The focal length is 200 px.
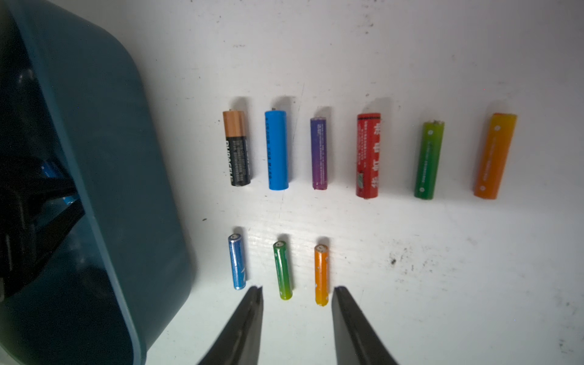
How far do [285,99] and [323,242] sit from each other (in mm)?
98

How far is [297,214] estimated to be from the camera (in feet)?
0.499

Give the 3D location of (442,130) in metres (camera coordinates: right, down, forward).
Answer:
(0.084, -0.027, 0.114)

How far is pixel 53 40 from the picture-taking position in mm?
92

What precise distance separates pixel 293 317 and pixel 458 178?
6.13 inches

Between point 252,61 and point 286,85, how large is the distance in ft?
0.090

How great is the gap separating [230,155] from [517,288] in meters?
0.202

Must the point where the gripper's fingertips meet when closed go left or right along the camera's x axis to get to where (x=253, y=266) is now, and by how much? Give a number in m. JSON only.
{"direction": "left", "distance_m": 0.033}

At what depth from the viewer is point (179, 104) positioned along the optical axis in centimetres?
15.3

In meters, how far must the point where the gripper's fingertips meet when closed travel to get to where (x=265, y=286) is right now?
0.087

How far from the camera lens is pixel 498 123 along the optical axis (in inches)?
4.25

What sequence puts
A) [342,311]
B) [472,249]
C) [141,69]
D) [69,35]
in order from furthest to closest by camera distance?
[141,69]
[472,249]
[69,35]
[342,311]

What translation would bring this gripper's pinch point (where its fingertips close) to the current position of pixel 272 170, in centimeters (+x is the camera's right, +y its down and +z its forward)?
(-1.3, -5.8, 4.1)

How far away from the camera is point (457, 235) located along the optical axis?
0.131 meters

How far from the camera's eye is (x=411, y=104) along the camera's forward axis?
120mm

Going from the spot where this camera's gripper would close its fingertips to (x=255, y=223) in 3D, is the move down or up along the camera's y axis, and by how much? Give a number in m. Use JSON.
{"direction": "up", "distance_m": 0.020}

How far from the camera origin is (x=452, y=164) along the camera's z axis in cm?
12.3

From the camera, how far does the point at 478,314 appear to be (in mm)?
139

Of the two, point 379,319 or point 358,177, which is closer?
point 358,177

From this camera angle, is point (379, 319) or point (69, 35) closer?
point (69, 35)

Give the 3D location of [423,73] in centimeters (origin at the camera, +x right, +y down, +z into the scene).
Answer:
(7.5, -5.7, 11.6)

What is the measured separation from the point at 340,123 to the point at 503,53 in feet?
0.286

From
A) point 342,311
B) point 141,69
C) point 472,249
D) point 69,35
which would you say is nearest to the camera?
point 342,311

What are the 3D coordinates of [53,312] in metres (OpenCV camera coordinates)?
(-0.222, 0.113, 0.190)

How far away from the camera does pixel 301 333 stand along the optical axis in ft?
0.577

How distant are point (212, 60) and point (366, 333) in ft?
0.538

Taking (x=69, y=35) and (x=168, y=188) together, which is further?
(x=168, y=188)
